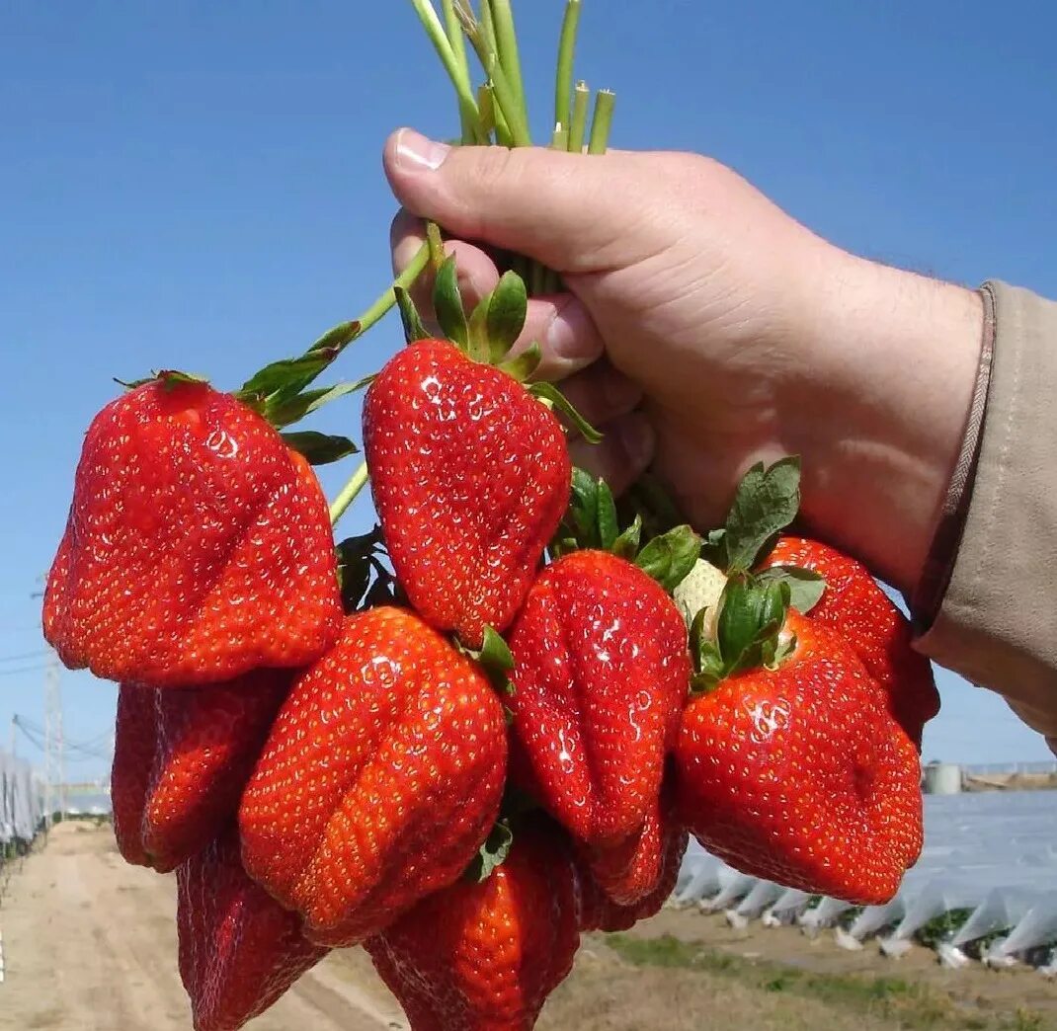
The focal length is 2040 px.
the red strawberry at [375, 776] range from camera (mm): 441
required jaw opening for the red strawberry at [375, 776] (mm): 51
